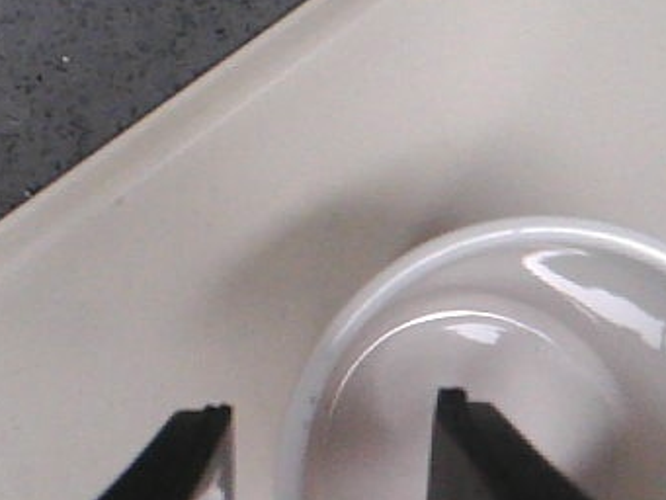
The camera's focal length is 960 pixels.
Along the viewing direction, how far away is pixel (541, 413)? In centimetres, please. 24.5 centimetres or so.
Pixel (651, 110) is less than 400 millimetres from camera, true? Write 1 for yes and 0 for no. 1
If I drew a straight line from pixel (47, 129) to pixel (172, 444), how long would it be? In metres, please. ~0.169 metres
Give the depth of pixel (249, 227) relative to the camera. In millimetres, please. Depth: 250 millimetres.
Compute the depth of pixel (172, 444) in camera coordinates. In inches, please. It's about 4.1 inches away.
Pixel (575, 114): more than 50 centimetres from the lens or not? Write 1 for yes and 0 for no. 0
